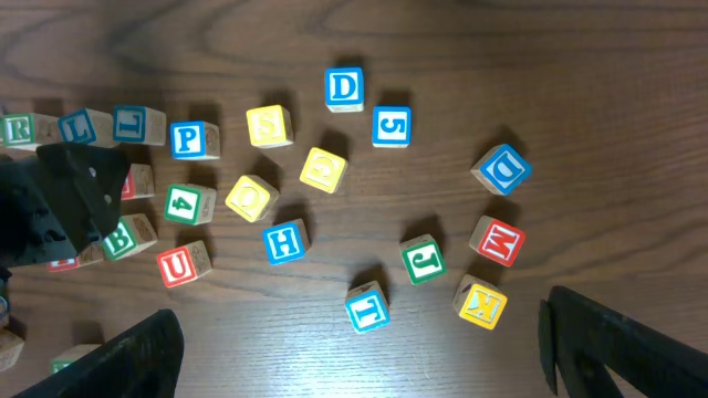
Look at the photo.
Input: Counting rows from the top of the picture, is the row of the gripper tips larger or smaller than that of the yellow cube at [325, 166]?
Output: larger
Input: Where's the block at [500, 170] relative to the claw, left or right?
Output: right
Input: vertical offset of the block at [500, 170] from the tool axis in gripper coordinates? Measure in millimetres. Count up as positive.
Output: -27
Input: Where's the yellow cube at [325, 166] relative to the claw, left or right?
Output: left
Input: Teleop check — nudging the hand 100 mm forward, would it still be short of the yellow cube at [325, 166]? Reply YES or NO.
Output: YES
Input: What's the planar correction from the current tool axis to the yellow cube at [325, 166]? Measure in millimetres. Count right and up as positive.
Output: [-22, -28]
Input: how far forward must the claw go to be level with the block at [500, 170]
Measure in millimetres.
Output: 195
